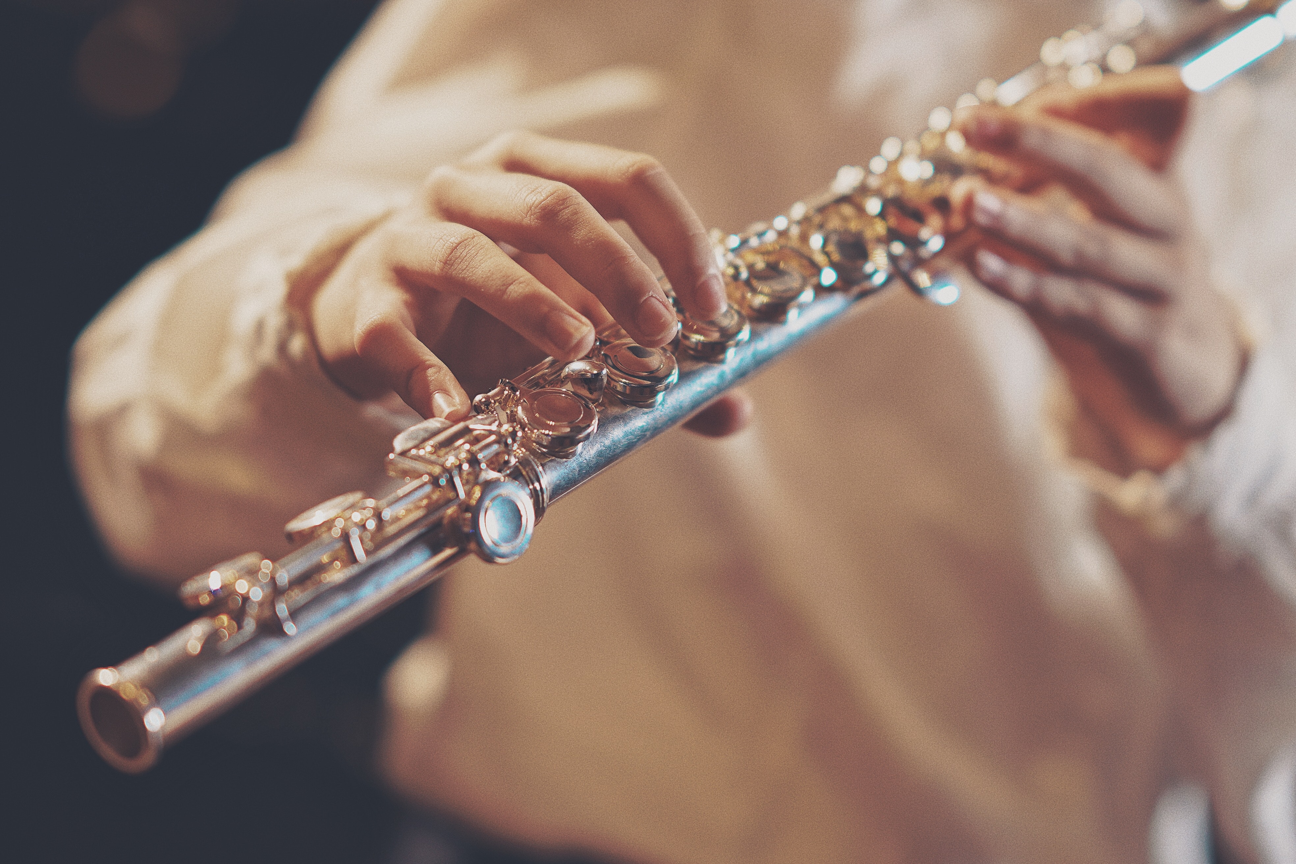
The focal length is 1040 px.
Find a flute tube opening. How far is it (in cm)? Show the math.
Location: (120, 724)
Opposite edges: (84, 682), (152, 765)
Size in pixels = √((152 − 84)² + (765 − 682)²) = 107 px
True size ≈ 2.2 cm
Distance = focal length × true size ÷ size in pixels = 1040 × 2.2 ÷ 107 = 21.4 cm
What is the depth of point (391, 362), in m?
0.269
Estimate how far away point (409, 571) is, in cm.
25.4
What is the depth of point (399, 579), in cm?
25.2
